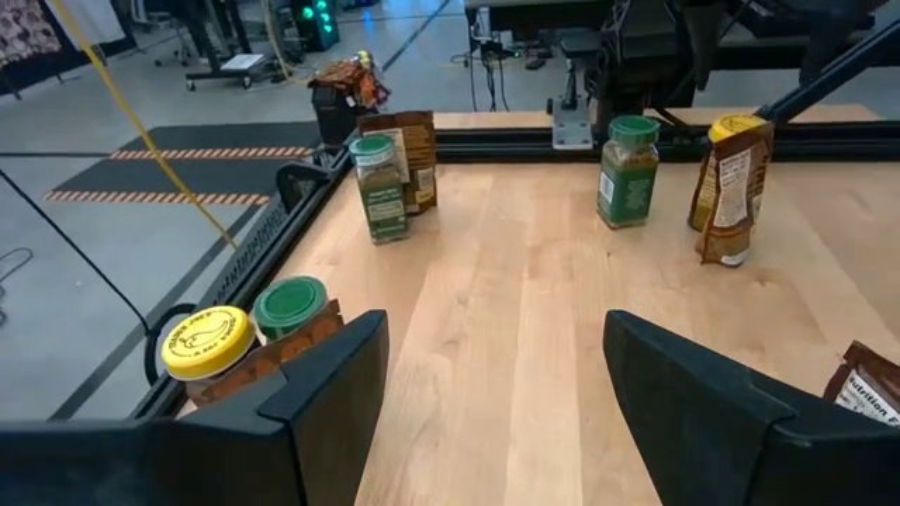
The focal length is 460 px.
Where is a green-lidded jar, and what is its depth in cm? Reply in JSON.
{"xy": [629, 163], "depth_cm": 42.9}
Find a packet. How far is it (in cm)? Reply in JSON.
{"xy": [408, 127], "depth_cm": 47.2}
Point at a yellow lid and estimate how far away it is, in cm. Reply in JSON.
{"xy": [207, 343], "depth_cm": 25.3}
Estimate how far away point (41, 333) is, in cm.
167.0
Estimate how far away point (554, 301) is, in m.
0.40
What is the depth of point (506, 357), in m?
0.36
